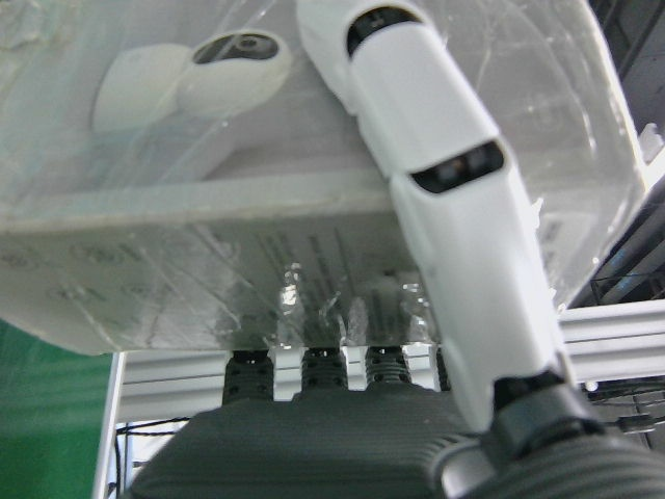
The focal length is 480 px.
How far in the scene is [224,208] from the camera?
12.5cm

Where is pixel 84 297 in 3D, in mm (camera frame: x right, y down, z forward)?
(-83, 15, 161)

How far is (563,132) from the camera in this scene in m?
0.097

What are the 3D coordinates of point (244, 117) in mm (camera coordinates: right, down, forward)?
(-19, -28, 101)

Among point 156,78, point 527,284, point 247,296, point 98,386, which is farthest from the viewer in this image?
point 98,386

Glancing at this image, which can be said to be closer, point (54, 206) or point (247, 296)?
point (54, 206)

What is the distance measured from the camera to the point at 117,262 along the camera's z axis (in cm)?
14.3

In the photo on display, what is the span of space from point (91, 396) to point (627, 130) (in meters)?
0.293

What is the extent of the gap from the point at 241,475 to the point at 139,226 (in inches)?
2.68

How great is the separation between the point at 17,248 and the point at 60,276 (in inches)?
1.34

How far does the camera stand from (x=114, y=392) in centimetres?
30.9

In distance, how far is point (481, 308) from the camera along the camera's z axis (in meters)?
0.078

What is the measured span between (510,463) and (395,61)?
0.237 feet

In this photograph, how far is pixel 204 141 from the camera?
0.328 feet

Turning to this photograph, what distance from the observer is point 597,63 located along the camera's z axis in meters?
0.097

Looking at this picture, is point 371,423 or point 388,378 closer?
point 371,423

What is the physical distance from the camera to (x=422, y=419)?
0.374ft

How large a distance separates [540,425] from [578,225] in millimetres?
49

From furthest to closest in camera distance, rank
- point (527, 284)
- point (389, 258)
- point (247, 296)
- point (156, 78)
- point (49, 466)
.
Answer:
point (49, 466), point (247, 296), point (389, 258), point (156, 78), point (527, 284)

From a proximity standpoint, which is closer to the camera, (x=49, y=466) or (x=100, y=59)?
(x=100, y=59)

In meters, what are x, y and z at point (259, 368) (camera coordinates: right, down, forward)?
(-0.025, 0.039, 0.162)

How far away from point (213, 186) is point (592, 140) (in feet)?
0.295

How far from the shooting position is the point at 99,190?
0.116 m
